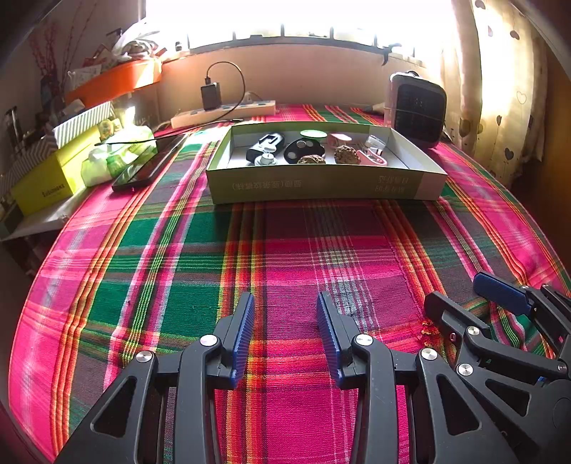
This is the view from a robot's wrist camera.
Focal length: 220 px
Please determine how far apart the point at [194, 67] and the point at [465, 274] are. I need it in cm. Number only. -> 74.1
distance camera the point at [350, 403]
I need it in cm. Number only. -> 8.5
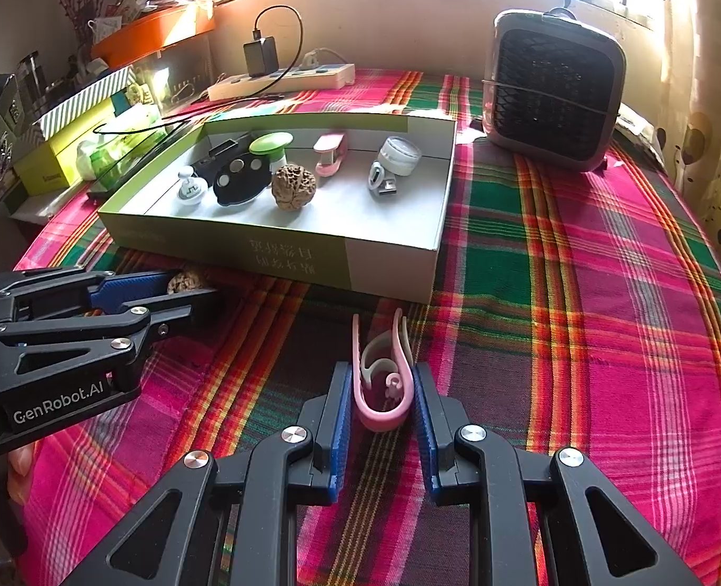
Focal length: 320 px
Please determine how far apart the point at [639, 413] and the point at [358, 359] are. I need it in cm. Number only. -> 13.5
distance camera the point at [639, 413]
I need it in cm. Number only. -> 10.1
